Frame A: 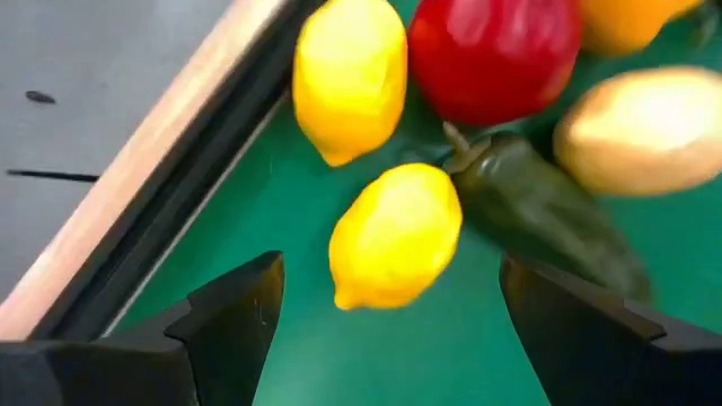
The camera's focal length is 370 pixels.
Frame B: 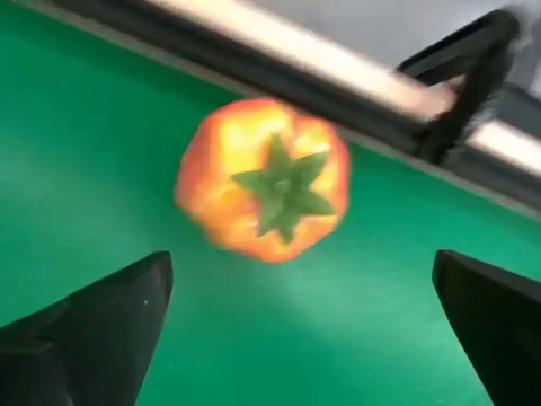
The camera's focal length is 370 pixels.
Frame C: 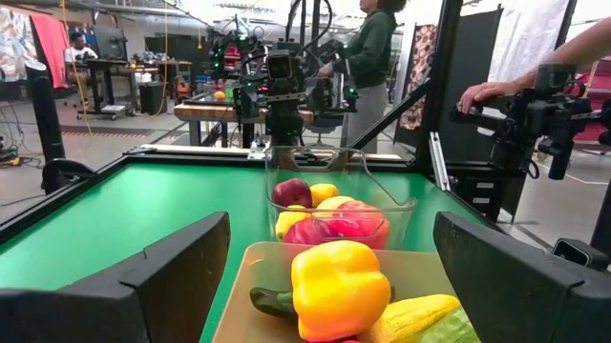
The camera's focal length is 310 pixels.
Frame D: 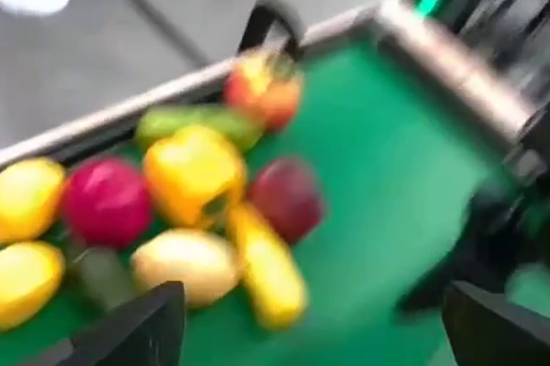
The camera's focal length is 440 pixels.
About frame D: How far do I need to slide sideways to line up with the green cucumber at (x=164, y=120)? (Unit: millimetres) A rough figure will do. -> 119 to the left
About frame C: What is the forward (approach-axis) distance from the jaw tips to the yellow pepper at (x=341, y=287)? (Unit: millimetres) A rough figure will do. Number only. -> 97
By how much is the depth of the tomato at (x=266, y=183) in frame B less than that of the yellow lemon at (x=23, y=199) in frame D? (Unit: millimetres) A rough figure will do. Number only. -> 161
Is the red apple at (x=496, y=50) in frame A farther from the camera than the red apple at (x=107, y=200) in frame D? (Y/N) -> N
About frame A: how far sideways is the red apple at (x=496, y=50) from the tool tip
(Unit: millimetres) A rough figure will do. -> 37 to the right
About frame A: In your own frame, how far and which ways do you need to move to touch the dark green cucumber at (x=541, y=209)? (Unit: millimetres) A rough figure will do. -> 66 to the right; 1 up; 50 forward
